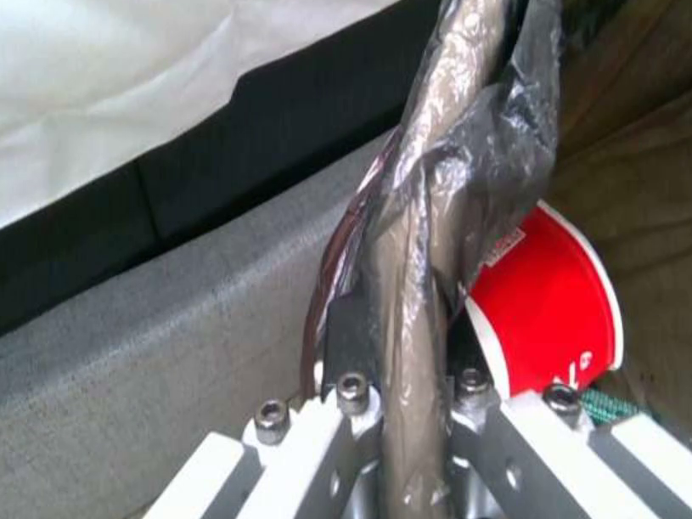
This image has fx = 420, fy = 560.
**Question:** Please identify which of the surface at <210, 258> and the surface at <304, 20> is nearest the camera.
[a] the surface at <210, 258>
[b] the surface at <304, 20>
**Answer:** b

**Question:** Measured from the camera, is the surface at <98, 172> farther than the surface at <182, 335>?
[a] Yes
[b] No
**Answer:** b

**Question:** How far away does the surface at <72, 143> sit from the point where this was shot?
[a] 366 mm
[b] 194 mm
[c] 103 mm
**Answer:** b

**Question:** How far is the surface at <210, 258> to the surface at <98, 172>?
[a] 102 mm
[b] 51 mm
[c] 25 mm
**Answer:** a

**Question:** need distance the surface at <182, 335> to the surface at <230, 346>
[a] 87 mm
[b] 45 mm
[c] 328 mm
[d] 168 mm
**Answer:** b

